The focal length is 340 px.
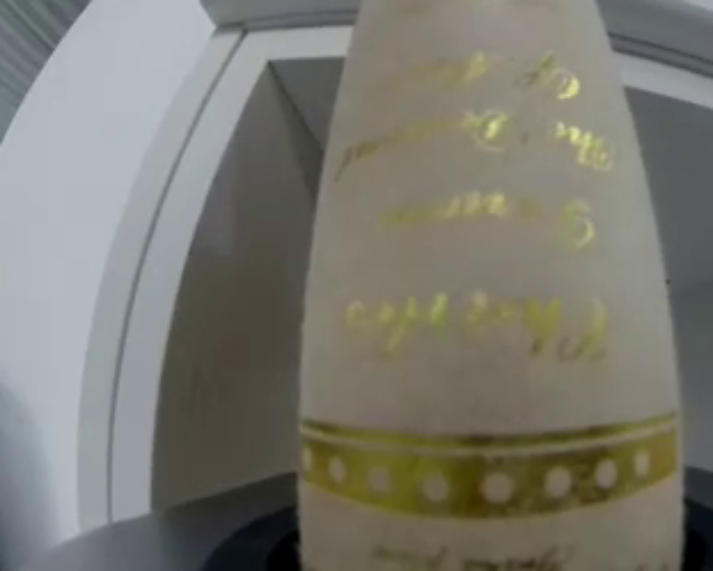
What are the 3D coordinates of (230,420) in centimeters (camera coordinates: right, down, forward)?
(-4.1, 4.2, 10.9)

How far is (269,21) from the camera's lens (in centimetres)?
10.5

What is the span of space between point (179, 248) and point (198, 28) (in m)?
0.64

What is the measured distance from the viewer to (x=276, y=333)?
0.431 feet

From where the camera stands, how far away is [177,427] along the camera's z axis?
3.48 inches

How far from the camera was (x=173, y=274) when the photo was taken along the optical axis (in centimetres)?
8.9

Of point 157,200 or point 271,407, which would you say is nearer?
point 157,200

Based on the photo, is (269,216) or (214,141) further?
(269,216)

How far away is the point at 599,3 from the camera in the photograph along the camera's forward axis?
0.213 ft

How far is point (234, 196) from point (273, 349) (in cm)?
5.6

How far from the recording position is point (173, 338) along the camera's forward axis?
0.289 feet

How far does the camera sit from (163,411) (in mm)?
85

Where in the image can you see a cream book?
(482, 283)

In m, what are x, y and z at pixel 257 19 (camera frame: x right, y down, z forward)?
(-0.039, -0.089, 0.106)

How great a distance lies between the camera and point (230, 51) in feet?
0.36

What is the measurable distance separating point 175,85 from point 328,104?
20.59 inches

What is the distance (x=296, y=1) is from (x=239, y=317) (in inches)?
4.00

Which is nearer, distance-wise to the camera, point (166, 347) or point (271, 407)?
point (166, 347)
